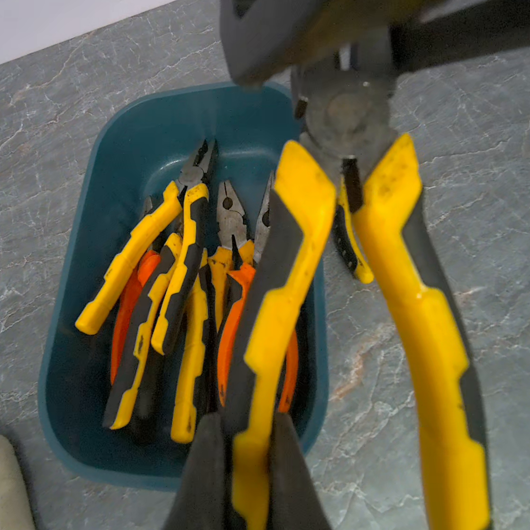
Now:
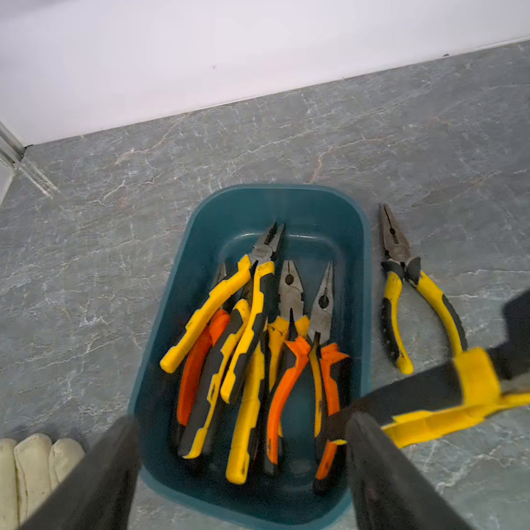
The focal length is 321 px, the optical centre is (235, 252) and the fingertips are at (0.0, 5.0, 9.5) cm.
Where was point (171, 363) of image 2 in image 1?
[90, 322]
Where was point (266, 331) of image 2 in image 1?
[206, 266]
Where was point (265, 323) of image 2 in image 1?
[203, 255]
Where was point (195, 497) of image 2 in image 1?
[136, 471]
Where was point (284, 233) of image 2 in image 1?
[216, 151]
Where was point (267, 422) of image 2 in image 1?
[217, 366]
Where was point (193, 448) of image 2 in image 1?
[119, 415]
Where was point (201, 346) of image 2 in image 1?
[130, 297]
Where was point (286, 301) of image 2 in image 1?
[226, 228]
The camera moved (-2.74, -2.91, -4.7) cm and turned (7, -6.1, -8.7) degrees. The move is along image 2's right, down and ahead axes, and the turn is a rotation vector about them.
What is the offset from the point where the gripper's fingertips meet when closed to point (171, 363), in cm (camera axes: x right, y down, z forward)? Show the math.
In image 1: (90, 322)
Lens distortion: small
With the camera's turn undone = (90, 322) rotated by (-7, 6.1, 8.7) degrees = (114, 340)
Parallax in x = 114 - 171 = -57 px
Pixels from centre = 114 - 235 = -121 px
Depth = (focal length · move right - pixels from centre · move ahead) / parallax = (321 · (-2.74) - (-121) · (-4.7)) / (-57) = (-879.54 - 568.7) / (-57) = -1448.24 / (-57) = 25.4 cm
Right of the camera ≈ -5.1 cm
Down from the camera ≈ 8.3 cm
Offset = (right, down, depth) - fingertips = (-5.1, 8.3, 25.4) - (0.0, 5.0, 9.5) = (-5.1, 3.3, 15.9) cm
Is that point where the fingertips would close? no
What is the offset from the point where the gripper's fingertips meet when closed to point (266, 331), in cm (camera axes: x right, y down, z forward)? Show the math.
In image 1: (206, 266)
Lens distortion: small
With the camera's turn undone = (206, 266) rotated by (-7, 6.1, 8.7) degrees = (235, 303)
Parallax in x = 235 - 266 = -31 px
Pixels from centre = 235 - 235 = 0 px
Depth = (focal length · move right - pixels from centre · move ahead) / parallax = (321 · (-2.74) - 0 · (-4.7)) / (-31) = (-879.54 - 0) / (-31) = -879.54 / (-31) = 28.4 cm
Right of the camera ≈ 2.7 cm
Down from the camera ≈ 6.6 cm
Offset = (right, down, depth) - fingertips = (2.7, 6.6, 28.4) - (0.0, 5.0, 9.5) = (2.7, 1.6, 18.9) cm
Is that point where the fingertips would close? no
